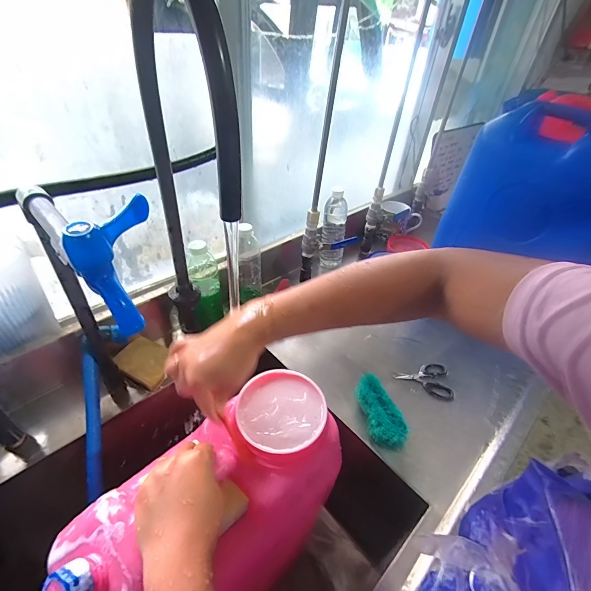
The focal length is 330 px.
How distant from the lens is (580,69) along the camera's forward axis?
1.346m

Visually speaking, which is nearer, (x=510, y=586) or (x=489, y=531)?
(x=510, y=586)

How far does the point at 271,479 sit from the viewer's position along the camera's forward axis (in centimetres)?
37.8

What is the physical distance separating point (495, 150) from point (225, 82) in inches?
24.88

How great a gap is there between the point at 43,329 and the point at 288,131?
2.045 feet

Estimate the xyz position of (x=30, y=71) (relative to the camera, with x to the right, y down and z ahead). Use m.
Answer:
(-0.365, -0.309, 0.454)

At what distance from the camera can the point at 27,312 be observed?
494mm

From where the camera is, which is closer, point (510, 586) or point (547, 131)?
point (510, 586)

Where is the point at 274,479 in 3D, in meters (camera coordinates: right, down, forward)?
(-0.024, 0.210, 0.377)

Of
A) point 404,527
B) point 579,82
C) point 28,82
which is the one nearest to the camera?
point 28,82

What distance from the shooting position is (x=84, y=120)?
518 mm

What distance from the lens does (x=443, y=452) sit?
53.5 centimetres

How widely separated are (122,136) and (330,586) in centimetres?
93.8

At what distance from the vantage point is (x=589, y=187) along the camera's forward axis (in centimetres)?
58.6

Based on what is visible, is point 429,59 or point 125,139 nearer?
point 125,139

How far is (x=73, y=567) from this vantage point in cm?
28.1

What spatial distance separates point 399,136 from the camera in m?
1.249

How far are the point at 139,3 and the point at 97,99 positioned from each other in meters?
0.282

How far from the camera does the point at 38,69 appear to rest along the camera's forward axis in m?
0.457

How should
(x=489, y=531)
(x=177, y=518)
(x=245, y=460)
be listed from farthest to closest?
(x=245, y=460) → (x=177, y=518) → (x=489, y=531)

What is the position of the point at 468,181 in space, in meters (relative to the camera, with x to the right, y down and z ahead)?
(0.370, -0.244, 0.705)

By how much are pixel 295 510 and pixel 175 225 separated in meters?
0.402

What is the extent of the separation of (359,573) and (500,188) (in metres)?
0.830
